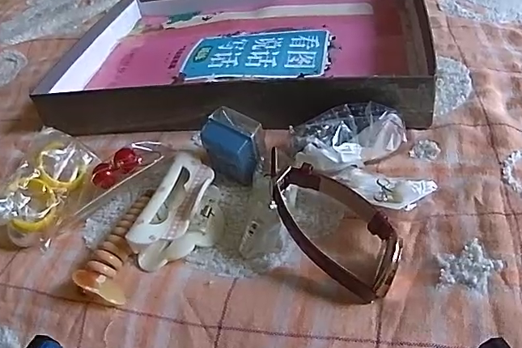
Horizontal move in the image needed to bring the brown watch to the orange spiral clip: left.
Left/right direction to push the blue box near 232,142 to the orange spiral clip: left.
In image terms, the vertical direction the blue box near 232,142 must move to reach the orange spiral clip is down.
